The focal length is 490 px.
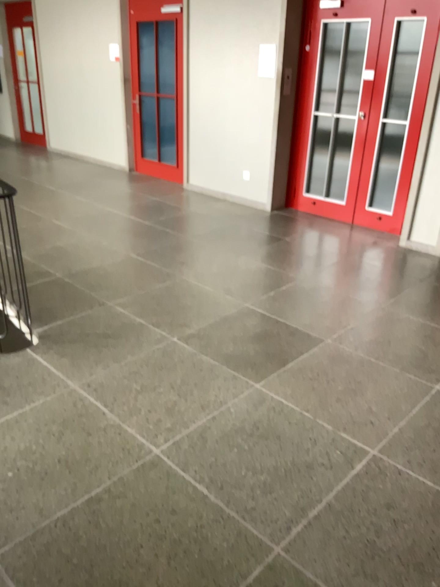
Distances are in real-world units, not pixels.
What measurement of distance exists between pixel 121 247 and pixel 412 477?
10.2 feet

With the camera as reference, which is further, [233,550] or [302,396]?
[302,396]

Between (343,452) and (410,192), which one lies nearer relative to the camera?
(343,452)

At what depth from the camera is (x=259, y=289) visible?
372cm

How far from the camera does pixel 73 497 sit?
1.92 meters

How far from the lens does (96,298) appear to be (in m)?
3.48

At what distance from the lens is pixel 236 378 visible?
268cm

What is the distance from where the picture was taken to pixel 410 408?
2.48 m

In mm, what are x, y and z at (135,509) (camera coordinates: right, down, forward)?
(-319, 845, 1879)

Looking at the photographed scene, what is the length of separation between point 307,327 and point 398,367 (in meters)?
0.63

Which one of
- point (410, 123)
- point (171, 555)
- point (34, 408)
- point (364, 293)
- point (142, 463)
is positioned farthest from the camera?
point (410, 123)

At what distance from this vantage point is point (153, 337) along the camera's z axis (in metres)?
3.04

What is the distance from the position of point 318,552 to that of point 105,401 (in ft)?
4.06

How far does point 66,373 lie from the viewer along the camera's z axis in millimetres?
2674

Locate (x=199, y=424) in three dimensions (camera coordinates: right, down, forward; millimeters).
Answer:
(-93, 650, 2340)

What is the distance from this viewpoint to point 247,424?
235 cm

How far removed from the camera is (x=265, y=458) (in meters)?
2.14

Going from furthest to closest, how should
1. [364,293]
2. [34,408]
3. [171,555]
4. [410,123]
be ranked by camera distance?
[410,123] → [364,293] → [34,408] → [171,555]

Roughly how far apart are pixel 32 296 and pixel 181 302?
3.47 ft

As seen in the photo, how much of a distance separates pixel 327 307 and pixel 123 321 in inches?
55.7

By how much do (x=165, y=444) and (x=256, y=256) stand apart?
7.93 feet

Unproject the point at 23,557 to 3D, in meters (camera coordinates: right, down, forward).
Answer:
(-0.67, 0.92, 1.68)

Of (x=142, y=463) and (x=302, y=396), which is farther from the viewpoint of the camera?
(x=302, y=396)
